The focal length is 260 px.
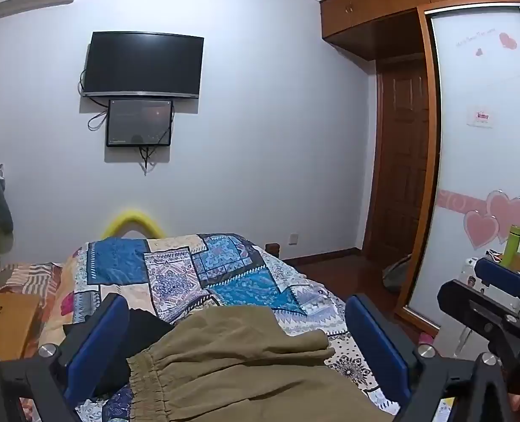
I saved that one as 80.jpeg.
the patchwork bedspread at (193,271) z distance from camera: 0.85 m
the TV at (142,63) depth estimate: 1.25 m
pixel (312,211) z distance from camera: 2.22 m
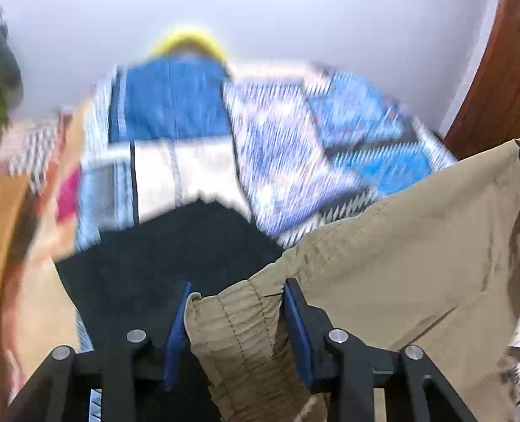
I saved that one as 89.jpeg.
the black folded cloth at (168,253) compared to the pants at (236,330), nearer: the pants
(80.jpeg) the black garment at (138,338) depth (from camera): 0.52 m
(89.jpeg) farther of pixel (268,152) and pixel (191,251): pixel (268,152)
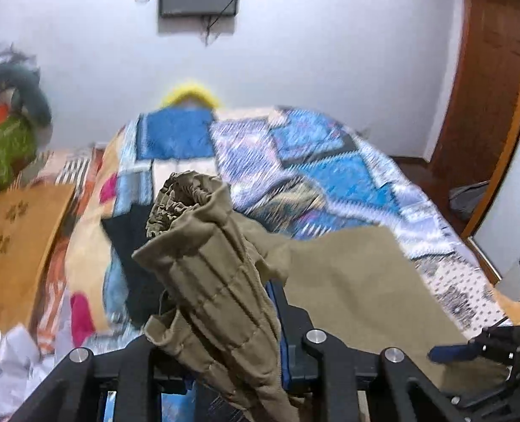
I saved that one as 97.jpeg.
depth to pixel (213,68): 1.28 m
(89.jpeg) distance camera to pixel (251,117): 0.44 m
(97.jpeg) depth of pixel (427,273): 0.42 m
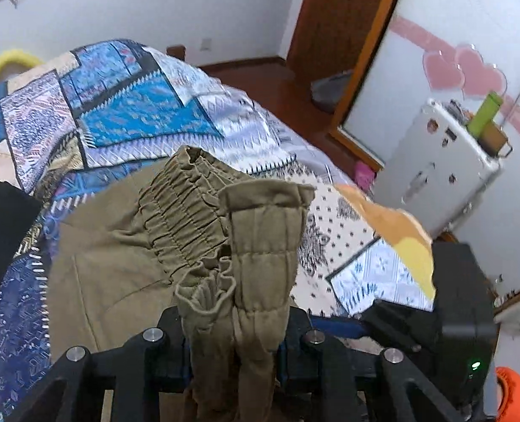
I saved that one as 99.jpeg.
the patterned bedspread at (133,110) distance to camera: 0.40 m
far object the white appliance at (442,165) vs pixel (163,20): pixel (163,20)
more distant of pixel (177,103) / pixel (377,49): pixel (377,49)
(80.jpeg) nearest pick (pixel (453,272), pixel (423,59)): pixel (453,272)
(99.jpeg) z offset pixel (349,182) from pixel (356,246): 0.17 m
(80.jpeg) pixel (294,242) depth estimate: 2.20 m
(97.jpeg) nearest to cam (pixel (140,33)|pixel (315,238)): pixel (315,238)
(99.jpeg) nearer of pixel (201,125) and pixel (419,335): pixel (419,335)
